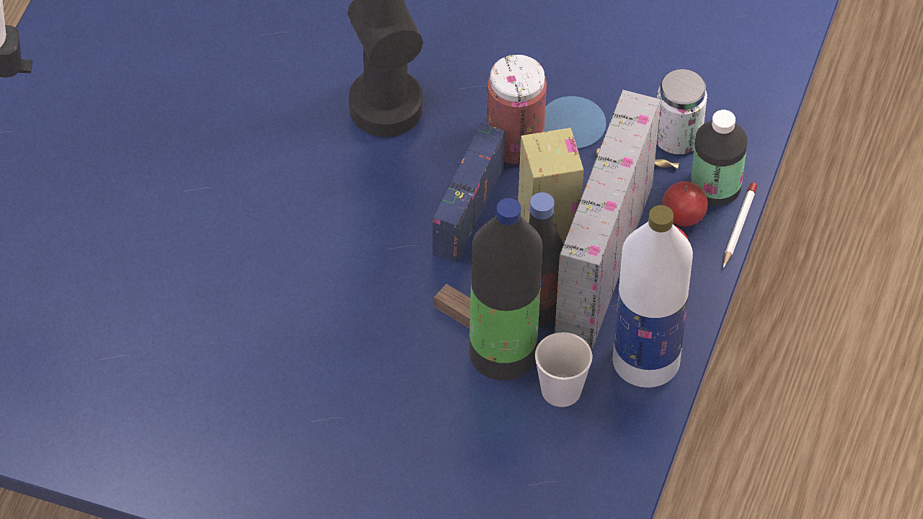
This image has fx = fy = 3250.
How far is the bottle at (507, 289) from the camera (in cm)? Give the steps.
True span ≈ 8.6 cm
Endpoints: (471, 287), (539, 291)
Span in pixels = √((539 − 471)² + (291 − 287)²) = 68 px
Depth = focal length × true span / span in pixels = 3250 × 8.6 / 68 = 411.0 cm
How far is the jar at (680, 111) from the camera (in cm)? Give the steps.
True span ≈ 6.0 cm
Endpoints: (660, 111), (704, 111)
Span in pixels = 704 − 660 = 44 px
Depth = focal length × true span / span in pixels = 3250 × 6.0 / 44 = 443.2 cm
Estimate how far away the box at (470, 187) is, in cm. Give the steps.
True span ≈ 19.0 cm
Endpoints: (437, 255), (500, 129)
Span in pixels = √((500 − 437)² + (255 − 129)²) = 141 px
Depth = focal length × true span / span in pixels = 3250 × 19.0 / 141 = 437.9 cm
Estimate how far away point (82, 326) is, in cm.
424.6
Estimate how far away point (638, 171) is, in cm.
421.7
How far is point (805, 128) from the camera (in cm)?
537.3
